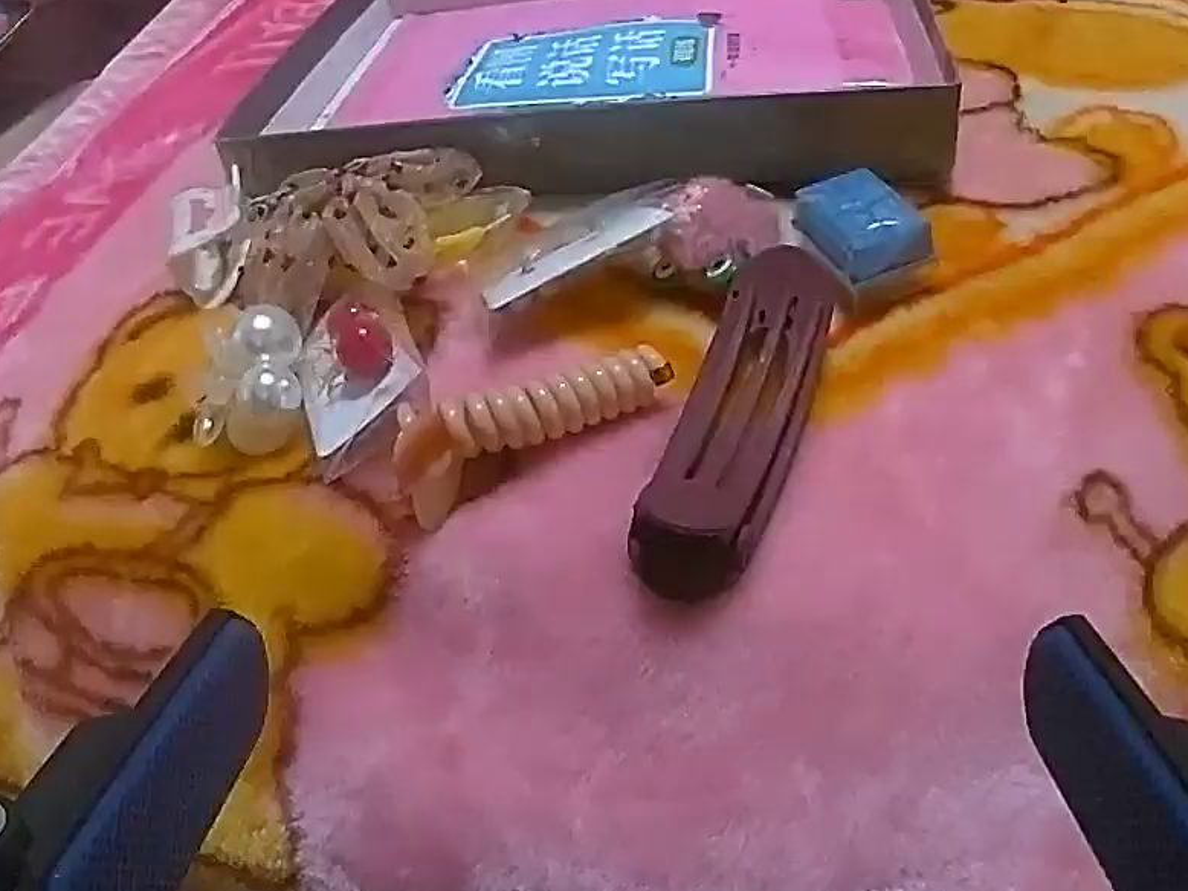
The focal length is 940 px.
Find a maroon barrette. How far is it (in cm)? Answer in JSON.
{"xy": [709, 495], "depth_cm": 22.7}
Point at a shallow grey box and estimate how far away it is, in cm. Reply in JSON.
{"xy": [895, 130], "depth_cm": 33.2}
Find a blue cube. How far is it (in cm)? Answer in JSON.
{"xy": [869, 234], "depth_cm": 28.4}
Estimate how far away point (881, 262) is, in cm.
28.3
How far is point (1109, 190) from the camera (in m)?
0.33
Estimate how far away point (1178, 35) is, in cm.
42.4
